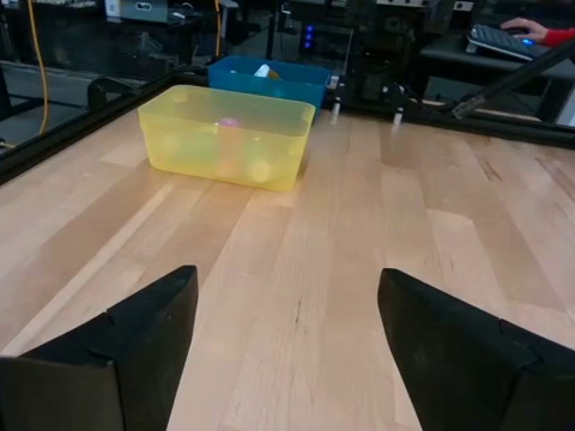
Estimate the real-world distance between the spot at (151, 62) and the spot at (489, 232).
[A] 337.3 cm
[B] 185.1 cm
[A] 337.3 cm
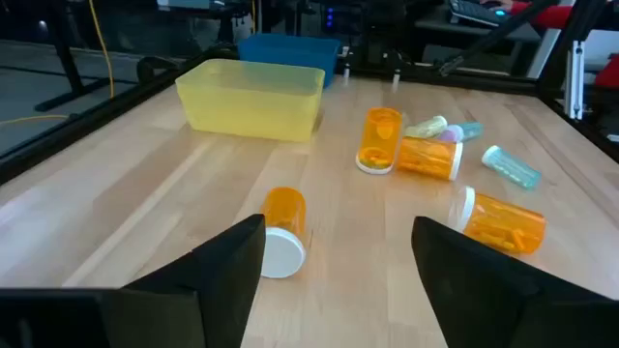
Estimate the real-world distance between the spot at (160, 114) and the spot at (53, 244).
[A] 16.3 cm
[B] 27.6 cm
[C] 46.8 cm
[B] 27.6 cm
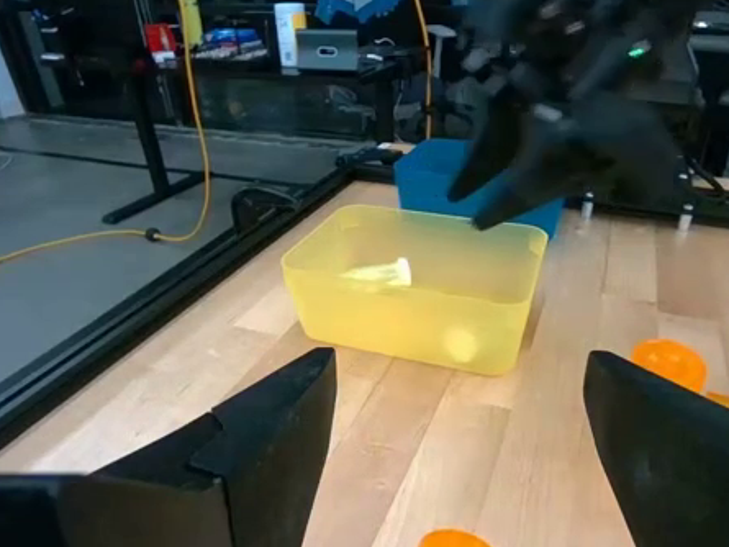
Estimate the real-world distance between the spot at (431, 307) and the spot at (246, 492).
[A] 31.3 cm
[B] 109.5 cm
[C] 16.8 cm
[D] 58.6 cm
[A] 31.3 cm
